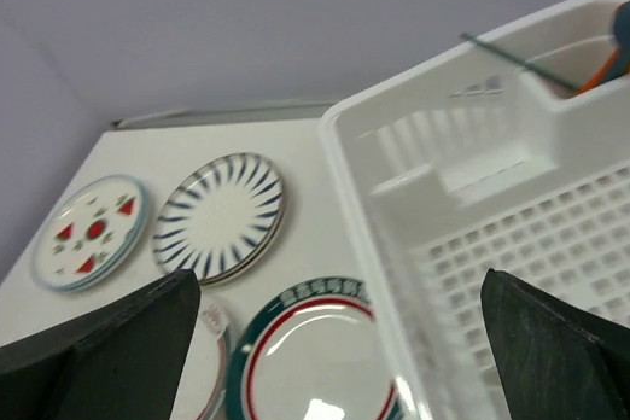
1. In image terms, is the green-rimmed plate near (x=313, y=410) left of the end effector? Write 1 for yes and 0 for no.
1
2. Advance the TCP 16 centimeters along its approach direction: would it remain short of the dish rack near (x=468, y=169)? Write 1 for yes and 0 for no.
1
3. Should you shift left or right to be lined up with the dish rack near (x=468, y=169)? Answer in a sentence.
It's right for the dish rack near (x=468, y=169).
4. Along the approach direction, how far is the green-rimmed plate near (x=313, y=410) past the fingertips? Tell me briefly.
About 7.0 centimeters along the axis.
